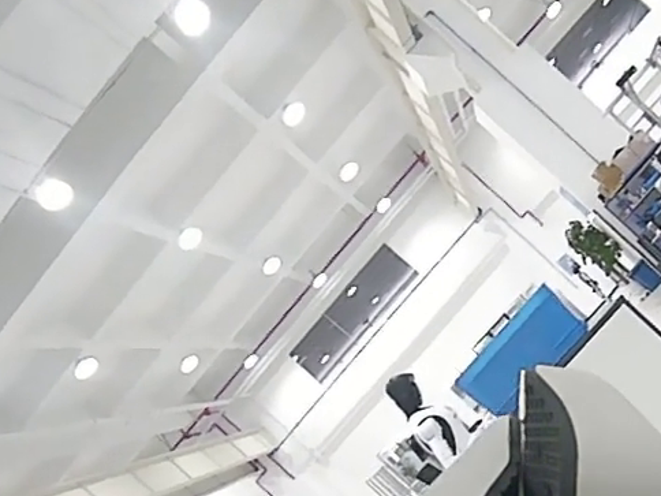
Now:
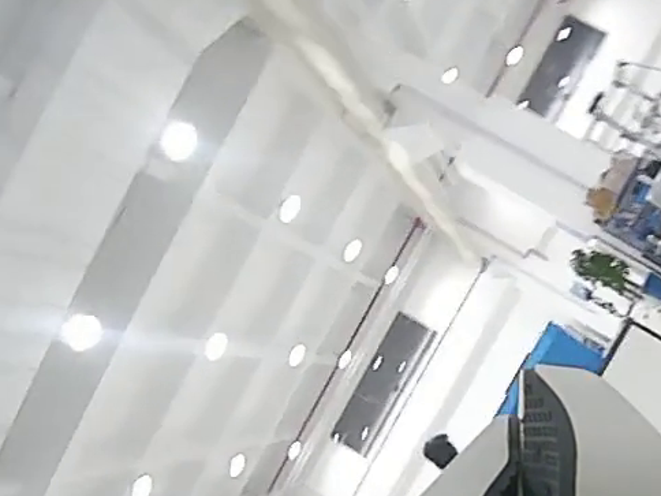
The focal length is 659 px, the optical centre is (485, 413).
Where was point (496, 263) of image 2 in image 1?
[491, 216]
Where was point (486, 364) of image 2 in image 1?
[462, 314]
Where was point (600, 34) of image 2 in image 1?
[643, 8]
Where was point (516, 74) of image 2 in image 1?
[551, 29]
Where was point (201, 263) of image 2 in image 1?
[192, 149]
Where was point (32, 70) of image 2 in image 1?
out of view
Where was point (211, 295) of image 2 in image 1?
[196, 186]
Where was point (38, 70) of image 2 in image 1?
out of view
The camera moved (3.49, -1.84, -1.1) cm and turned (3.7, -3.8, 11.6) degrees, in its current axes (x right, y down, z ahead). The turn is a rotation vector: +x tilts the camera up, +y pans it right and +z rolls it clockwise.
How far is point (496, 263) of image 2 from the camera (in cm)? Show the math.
Same point in image 1: (491, 216)
Lens distortion: small
Without the rotation = (491, 216) rotated by (-3.7, 3.8, -11.6) degrees = (499, 260)
Disparity in x = 499 - 496 = 3 px, too small to triangulate
Estimated depth: about 614.4 cm
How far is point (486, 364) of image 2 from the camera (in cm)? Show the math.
Same point in image 1: (462, 314)
Lens distortion: small
Without the rotation = (462, 314) rotated by (-3.7, 3.8, -11.6) degrees = (490, 359)
Disparity in y = 359 - 364 = -5 px, too small to triangulate
Estimated depth: about 602.3 cm
